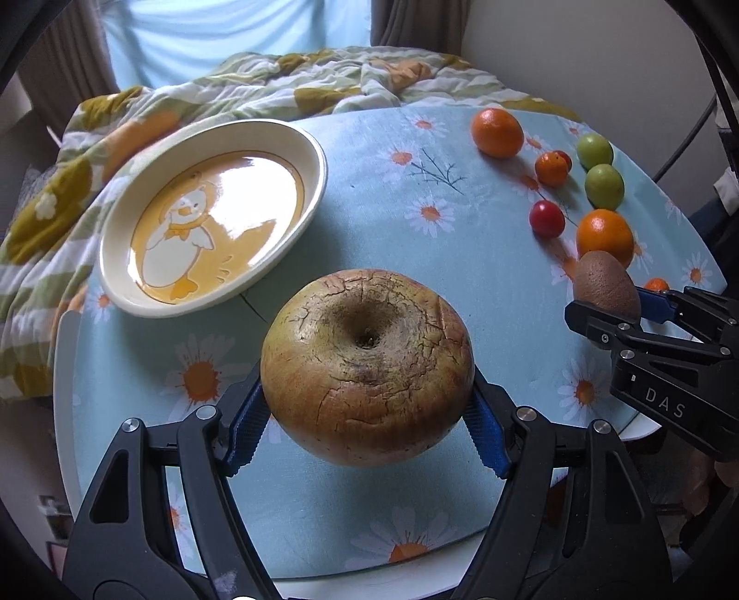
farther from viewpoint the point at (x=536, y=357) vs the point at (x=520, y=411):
the point at (x=536, y=357)
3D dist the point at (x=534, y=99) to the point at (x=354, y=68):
0.557 m
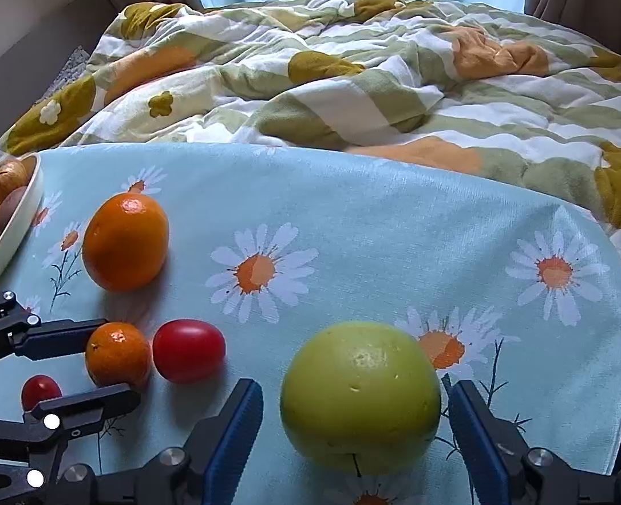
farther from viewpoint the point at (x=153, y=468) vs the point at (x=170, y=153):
the point at (x=170, y=153)
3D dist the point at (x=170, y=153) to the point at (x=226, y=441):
0.253 m
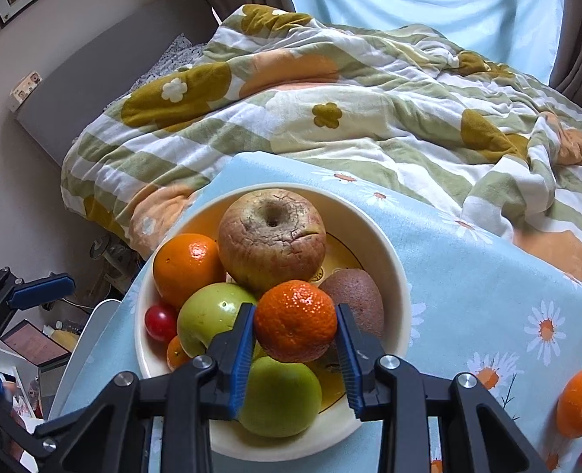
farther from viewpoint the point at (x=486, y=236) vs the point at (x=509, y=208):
the point at (x=509, y=208)
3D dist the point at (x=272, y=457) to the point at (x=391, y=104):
0.604 m
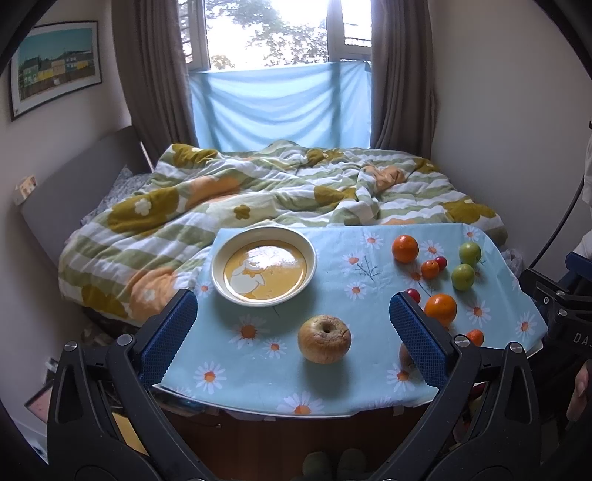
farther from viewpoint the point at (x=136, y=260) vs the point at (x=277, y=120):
the point at (x=277, y=120)
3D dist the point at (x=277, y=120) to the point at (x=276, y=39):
0.630 m
